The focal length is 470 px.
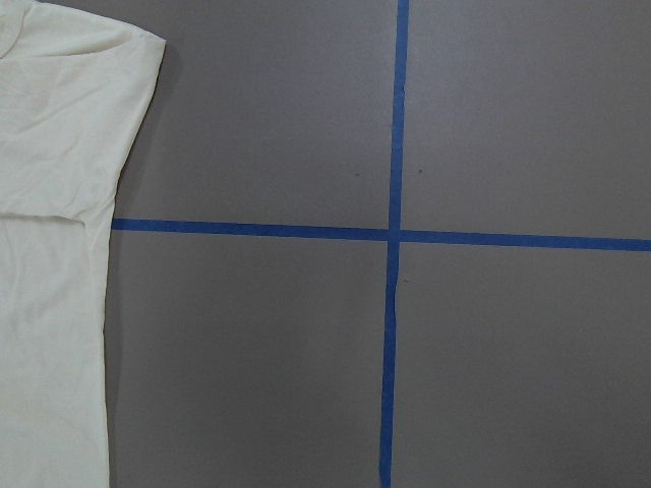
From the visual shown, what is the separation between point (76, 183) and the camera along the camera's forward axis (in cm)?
41.0

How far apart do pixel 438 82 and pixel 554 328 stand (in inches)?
9.12

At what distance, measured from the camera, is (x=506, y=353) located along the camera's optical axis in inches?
15.25

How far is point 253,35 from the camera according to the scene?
42.3 cm

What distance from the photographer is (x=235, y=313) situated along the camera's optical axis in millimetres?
397

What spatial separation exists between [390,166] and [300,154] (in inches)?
3.09

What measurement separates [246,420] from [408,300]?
0.166 metres

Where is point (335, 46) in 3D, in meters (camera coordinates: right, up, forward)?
(0.007, 0.175, 0.419)

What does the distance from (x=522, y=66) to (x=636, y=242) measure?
0.588ft

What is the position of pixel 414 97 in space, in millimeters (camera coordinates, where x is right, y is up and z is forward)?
(77, 128, 413)

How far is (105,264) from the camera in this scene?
40.2cm

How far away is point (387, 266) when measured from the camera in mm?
397

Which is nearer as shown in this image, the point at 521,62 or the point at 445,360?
the point at 445,360

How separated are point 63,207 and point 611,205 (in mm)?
470

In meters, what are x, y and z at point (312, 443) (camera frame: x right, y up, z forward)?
(-0.011, -0.164, 0.383)

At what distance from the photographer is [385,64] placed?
41.6 cm

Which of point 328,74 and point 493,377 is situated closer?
point 493,377

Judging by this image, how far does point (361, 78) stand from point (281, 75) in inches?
2.81

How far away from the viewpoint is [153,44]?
424 millimetres

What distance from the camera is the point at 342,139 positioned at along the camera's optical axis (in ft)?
1.346

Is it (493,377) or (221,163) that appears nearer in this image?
(493,377)
